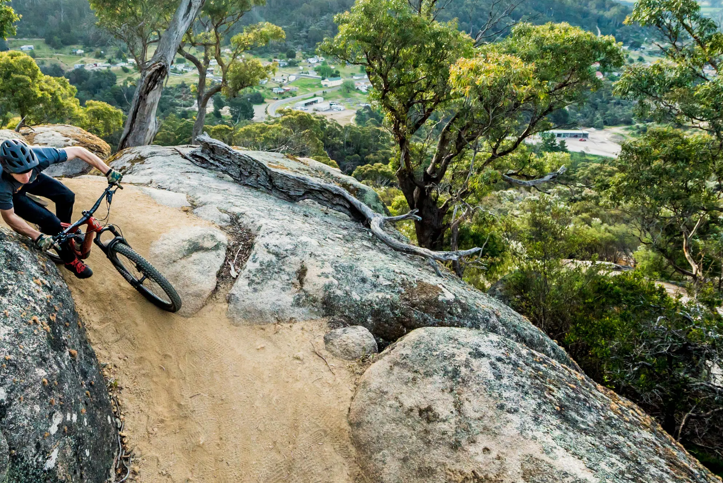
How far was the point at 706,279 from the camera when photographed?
22.9m

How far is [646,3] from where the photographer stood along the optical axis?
16316mm

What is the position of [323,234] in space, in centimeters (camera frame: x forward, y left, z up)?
(943, 79, 16)

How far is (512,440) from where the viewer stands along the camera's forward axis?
538cm

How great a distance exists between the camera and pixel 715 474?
8.67 metres

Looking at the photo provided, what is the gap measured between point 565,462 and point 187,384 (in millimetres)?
4380

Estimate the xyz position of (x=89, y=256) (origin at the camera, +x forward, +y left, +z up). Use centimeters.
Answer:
(746, 442, -25)

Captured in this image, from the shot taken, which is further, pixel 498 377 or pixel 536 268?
pixel 536 268

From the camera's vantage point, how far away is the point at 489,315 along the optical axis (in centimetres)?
843

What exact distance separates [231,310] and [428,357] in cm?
299

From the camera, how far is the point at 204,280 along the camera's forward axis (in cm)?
774

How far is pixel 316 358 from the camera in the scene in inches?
268

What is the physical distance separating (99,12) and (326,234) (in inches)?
847

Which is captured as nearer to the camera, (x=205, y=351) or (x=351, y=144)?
(x=205, y=351)

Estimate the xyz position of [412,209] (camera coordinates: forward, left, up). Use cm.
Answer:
(1859, -168, 123)

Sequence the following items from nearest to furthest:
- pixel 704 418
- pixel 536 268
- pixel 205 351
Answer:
pixel 205 351 < pixel 704 418 < pixel 536 268

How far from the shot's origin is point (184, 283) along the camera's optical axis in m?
7.63

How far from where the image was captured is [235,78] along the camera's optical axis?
24494 mm

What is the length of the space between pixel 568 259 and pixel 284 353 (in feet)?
51.5

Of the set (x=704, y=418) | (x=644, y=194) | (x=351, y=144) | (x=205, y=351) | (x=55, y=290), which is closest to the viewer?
(x=55, y=290)

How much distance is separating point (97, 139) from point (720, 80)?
18.6m

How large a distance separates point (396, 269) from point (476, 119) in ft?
27.6

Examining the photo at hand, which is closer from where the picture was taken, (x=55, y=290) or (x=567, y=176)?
(x=55, y=290)
